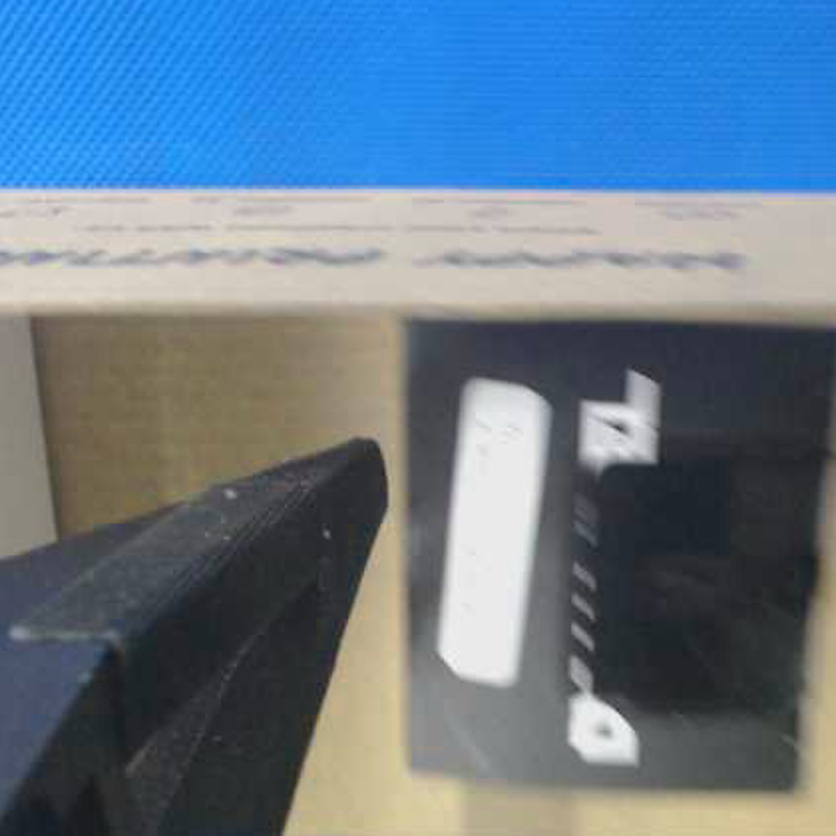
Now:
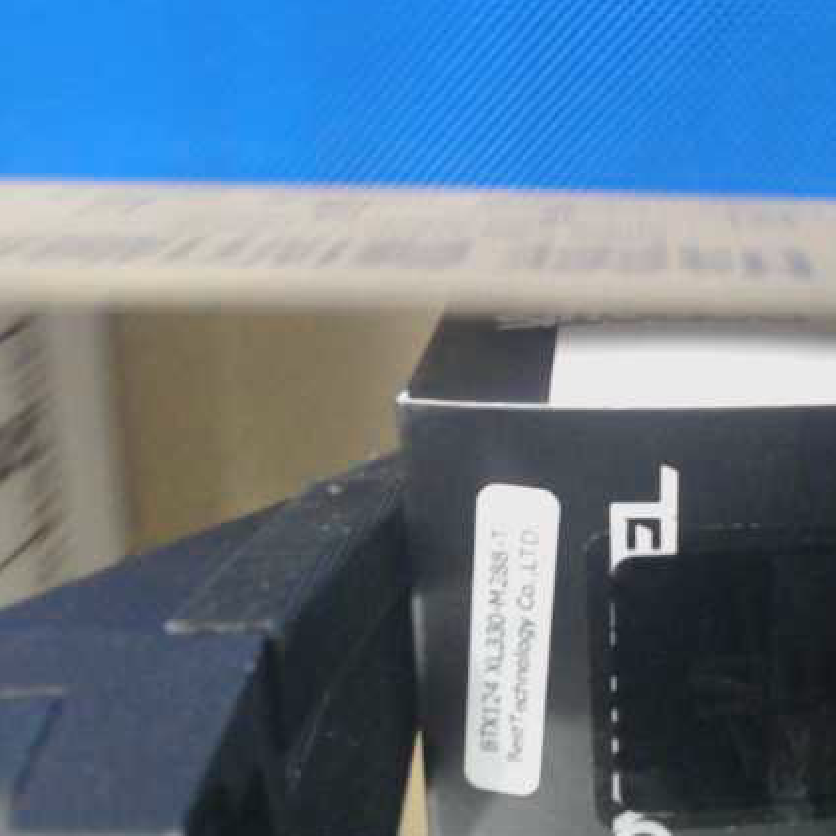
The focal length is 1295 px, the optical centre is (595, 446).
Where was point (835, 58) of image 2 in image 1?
[774, 46]
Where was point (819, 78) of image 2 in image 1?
[759, 67]
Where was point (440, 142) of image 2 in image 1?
[376, 143]
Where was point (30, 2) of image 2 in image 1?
out of view
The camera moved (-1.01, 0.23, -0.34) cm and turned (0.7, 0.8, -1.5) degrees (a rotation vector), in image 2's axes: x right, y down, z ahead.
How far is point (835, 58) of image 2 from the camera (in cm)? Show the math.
In image 1: (774, 46)
Lens distortion: small
With the camera's turn undone = (774, 46) rotated by (-0.7, -0.8, 1.5) degrees = (765, 69)
Shift in x = 765 - 835 = -70 px
Pixels from centre = 765 - 595 = 170 px
Depth = (focal length × move right - pixels from centre × move ahead) / shift = (1295 × (-1.01) - 170 × (-0.34)) / (-70) = (-1307.95 - (-57.8)) / (-70) = -1250.15 / (-70) = 17.9 cm
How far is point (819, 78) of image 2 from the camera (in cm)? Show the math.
In image 1: (759, 67)
Lens distortion: small
With the camera's turn undone = (759, 67) rotated by (-0.7, -0.8, 1.5) degrees = (750, 89)
Shift in x = 750 - 819 = -69 px
Pixels from centre = 750 - 595 = 155 px
Depth = (focal length × move right - pixels from centre × move ahead) / shift = (1295 × (-1.01) - 155 × (-0.34)) / (-69) = (-1307.95 - (-52.7)) / (-69) = -1255.25 / (-69) = 18.2 cm
